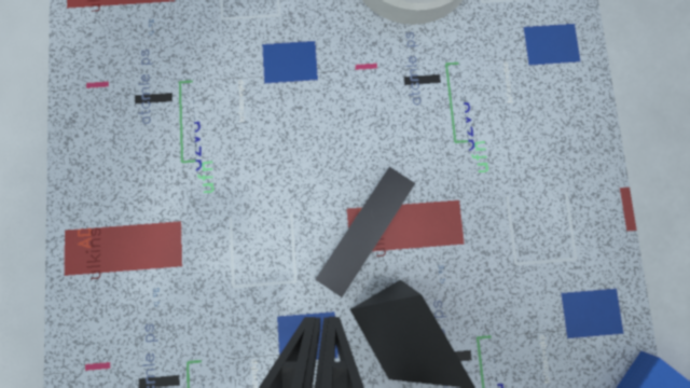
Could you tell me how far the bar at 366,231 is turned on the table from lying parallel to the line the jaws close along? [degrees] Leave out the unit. 56
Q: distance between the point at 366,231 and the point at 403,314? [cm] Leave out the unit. 6.2
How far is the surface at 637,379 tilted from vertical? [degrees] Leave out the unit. 1
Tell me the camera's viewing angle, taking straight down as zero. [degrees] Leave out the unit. 7
